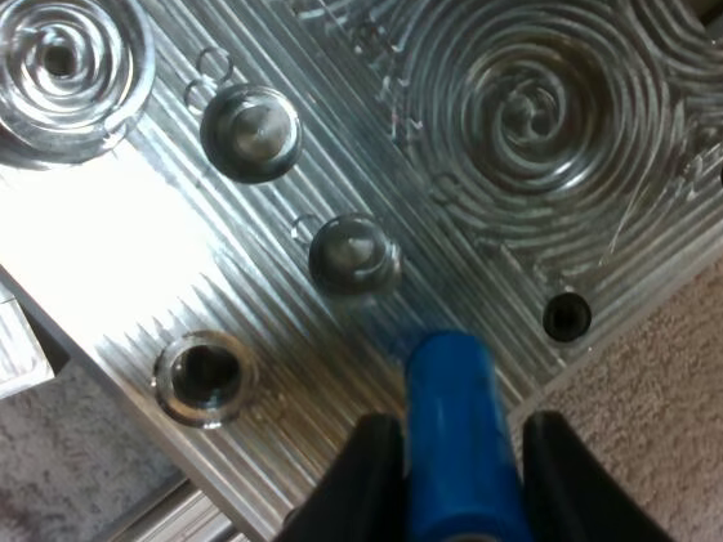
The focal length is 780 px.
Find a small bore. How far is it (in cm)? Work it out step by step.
Location: (568, 316)
Opposite edges: (567, 292), (567, 341)
Span in the image = 341 − 292 = 49 px
True span ≈ 1.0 cm
Distance from the camera = focal length × true span ÷ span in the image = 780 × 1.0 ÷ 49 = 15.9 cm
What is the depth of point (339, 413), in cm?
15.7
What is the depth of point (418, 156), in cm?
15.2
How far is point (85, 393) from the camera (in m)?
0.21
